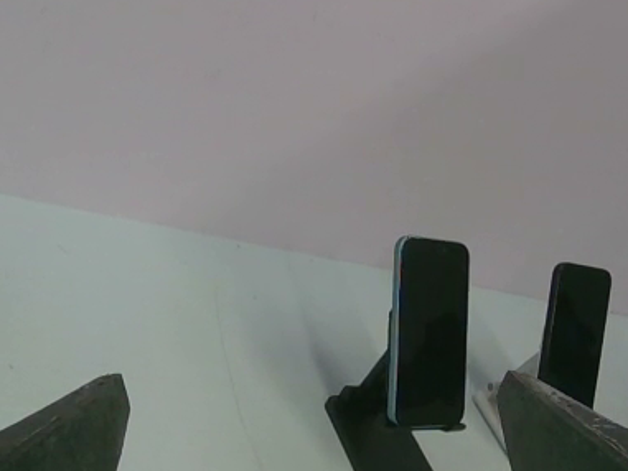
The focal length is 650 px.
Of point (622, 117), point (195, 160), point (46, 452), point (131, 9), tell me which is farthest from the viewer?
point (622, 117)

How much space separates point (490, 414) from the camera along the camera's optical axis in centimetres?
61.8

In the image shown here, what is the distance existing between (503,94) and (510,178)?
111 millimetres

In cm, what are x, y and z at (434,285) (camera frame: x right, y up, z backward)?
(9.3, -4.0, -49.7)

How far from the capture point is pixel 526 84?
0.712m

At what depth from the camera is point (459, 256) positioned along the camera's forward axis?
1.676ft

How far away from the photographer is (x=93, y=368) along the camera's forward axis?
0.493 metres

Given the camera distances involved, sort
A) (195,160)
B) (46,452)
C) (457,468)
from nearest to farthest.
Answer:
(46,452) → (457,468) → (195,160)

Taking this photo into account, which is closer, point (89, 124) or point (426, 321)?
point (426, 321)

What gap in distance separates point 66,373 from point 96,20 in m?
0.311

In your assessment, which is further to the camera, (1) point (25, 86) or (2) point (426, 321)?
(1) point (25, 86)

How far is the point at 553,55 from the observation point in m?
0.698

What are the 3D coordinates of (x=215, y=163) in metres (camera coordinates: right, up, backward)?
(-0.103, 0.074, -0.685)

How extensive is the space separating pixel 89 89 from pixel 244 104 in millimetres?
146

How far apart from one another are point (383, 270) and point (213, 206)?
0.228 metres

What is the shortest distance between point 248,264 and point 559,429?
0.601 metres

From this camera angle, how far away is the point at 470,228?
80.8 cm

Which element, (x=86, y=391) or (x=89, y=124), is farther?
(x=89, y=124)

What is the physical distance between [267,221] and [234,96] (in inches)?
5.98

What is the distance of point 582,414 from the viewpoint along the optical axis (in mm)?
110

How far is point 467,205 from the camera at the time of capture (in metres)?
0.787

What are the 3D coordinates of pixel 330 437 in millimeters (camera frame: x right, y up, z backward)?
(14, -168, -522)

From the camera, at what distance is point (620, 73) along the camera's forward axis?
0.728 meters
